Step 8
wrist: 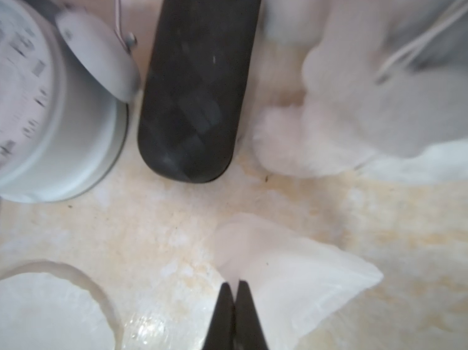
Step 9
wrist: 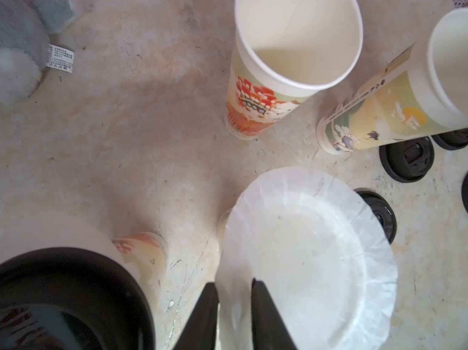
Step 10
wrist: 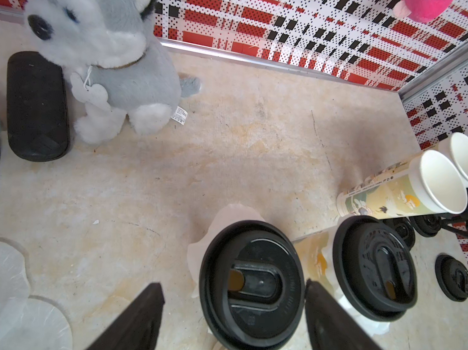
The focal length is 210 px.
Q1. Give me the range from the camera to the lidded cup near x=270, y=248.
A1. Approx. 16.2 cm.

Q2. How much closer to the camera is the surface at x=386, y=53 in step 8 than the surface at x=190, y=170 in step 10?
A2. 29.7 cm.

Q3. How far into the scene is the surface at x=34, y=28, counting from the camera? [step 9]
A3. Approx. 22.4 cm.

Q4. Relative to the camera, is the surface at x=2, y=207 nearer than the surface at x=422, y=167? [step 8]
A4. No.

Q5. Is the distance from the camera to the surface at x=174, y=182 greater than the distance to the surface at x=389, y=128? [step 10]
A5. No.

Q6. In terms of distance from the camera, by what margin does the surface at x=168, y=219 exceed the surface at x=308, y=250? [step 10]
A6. Approx. 7.6 cm.

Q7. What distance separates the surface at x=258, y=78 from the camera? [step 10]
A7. Approx. 48.1 cm.

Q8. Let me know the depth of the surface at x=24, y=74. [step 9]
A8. Approx. 22.7 cm.

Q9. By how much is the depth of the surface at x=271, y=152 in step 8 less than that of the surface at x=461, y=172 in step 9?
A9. 23.6 cm.

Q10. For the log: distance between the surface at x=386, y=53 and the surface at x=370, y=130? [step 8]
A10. Approx. 2.3 cm.

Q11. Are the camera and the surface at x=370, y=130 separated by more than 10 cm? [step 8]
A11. No.

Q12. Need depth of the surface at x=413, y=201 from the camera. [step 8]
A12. Approx. 15.5 cm.

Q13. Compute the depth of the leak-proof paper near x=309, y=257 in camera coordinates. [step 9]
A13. Approx. 11.8 cm.

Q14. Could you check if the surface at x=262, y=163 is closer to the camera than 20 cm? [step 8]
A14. Yes.

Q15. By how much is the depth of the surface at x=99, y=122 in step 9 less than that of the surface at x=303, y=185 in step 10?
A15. 16.1 cm.

